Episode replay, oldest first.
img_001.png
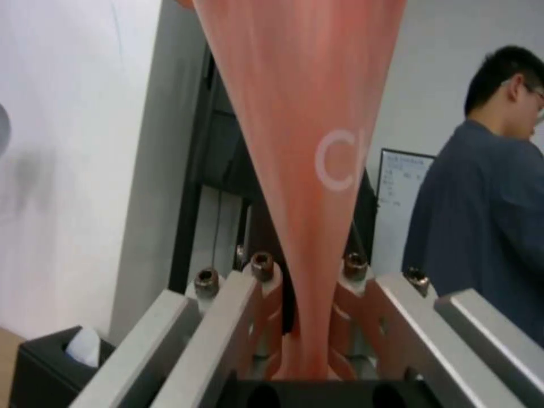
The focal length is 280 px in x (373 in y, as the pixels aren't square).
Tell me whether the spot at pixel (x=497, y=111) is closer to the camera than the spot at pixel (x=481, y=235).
No.
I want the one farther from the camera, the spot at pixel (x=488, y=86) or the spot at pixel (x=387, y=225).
The spot at pixel (x=387, y=225).
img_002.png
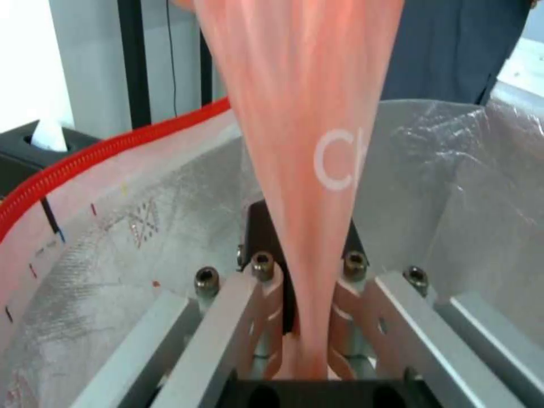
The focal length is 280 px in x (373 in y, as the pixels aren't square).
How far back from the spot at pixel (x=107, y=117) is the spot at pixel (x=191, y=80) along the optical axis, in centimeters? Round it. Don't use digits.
Thirty-six centimetres.
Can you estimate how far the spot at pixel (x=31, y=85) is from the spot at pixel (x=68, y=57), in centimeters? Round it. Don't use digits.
Twelve centimetres.
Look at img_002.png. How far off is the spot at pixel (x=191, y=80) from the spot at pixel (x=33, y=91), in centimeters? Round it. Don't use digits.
Fifty-six centimetres.
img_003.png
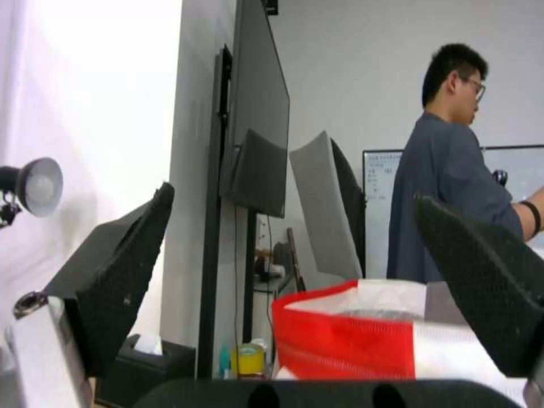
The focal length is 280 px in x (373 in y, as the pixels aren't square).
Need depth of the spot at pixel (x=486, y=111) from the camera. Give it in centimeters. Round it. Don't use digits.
Two hundred forty centimetres.
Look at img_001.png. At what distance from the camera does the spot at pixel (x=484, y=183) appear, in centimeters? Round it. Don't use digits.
Sixty-nine centimetres.
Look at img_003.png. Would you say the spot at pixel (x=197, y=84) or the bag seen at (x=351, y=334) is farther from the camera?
The spot at pixel (x=197, y=84).
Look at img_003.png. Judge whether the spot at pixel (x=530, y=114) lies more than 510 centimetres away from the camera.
No.
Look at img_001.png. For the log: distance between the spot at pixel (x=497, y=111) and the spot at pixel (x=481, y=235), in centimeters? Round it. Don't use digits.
Thirty-one centimetres.
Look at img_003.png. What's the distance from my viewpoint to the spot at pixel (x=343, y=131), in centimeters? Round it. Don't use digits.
Two hundred seventy-four centimetres.
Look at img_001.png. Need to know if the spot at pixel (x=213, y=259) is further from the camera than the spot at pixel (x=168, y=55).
Yes.
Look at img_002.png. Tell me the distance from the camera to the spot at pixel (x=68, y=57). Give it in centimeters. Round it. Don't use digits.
Sixty-three centimetres.
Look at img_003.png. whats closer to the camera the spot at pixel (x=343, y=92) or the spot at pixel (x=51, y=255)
The spot at pixel (x=51, y=255).
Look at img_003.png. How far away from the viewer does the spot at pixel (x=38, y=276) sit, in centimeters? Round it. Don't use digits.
Ninety-five centimetres.
